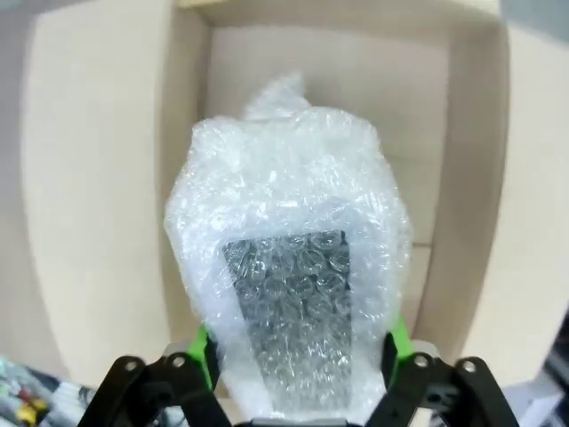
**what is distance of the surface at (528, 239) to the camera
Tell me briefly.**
It's roughly 21.3 centimetres from the lens.

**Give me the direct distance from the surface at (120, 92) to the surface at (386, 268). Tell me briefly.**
It comes to 19.8 centimetres.

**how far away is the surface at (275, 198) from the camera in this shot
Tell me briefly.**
Estimated at 9.3 centimetres.

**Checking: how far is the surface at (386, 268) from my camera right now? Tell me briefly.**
Roughly 10.3 centimetres.

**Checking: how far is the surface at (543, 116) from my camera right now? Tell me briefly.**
Looks like 18.6 centimetres.

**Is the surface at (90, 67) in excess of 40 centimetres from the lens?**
nope

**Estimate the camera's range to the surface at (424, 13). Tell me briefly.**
The camera is 20.5 centimetres from the surface at (424, 13).

